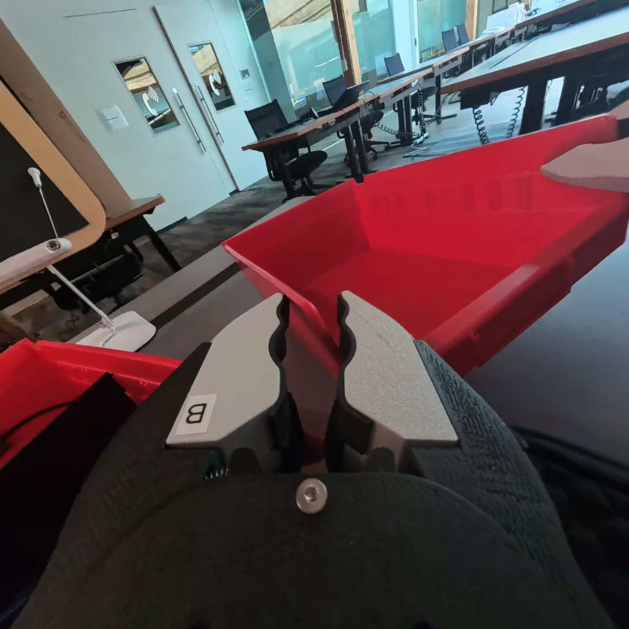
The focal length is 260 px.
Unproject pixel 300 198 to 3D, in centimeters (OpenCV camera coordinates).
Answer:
(-4.1, -33.6, 76.3)

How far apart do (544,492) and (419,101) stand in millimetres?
4686

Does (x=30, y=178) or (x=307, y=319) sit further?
(x=30, y=178)

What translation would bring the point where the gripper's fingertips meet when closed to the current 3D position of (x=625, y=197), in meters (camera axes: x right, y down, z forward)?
(0.184, -0.059, 0.012)

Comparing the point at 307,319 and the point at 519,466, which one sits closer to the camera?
the point at 519,466

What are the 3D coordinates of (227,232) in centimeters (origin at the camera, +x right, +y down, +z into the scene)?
(-106.0, -100.1, 320.5)

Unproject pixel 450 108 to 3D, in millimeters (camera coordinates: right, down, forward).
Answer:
(2352, -3552, 4560)

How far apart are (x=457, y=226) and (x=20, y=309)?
4.783 m

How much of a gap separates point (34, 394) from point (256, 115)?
3.116m

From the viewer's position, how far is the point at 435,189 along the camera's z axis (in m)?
0.265

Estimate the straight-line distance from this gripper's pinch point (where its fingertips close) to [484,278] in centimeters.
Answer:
18.0

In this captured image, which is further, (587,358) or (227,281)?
(227,281)

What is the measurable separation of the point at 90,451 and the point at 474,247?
37.8 centimetres

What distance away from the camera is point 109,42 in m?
3.270

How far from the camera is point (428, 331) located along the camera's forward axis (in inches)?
8.29

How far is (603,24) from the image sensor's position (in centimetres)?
118.9

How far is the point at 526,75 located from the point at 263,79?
16.947ft

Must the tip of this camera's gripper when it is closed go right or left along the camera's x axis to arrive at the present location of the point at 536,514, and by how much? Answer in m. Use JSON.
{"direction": "right", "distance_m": 0.043}

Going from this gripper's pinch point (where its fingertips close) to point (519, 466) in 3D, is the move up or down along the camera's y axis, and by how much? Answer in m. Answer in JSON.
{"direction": "down", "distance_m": 0.043}

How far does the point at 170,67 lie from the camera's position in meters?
3.750

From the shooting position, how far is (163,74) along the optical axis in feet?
12.193

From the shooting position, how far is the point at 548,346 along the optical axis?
20.9 centimetres

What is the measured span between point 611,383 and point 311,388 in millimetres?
215

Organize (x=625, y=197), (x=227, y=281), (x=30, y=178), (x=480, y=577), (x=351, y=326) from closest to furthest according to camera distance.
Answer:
(x=480, y=577) < (x=351, y=326) < (x=625, y=197) < (x=30, y=178) < (x=227, y=281)

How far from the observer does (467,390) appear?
7.4 cm

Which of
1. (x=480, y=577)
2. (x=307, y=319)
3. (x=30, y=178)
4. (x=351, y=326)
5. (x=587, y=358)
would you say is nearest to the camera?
(x=480, y=577)

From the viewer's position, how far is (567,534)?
120 millimetres
